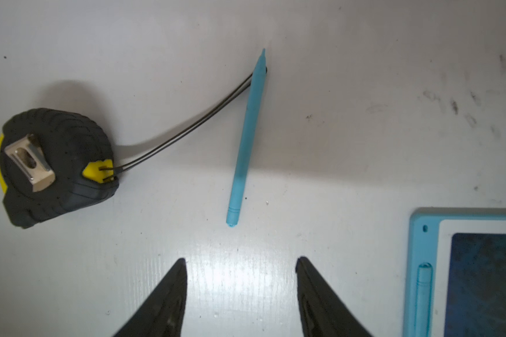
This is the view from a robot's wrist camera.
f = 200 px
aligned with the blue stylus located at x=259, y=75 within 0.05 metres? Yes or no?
no
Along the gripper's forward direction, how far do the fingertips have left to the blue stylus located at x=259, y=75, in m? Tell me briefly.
The blue stylus located at x=259, y=75: 0.086 metres.
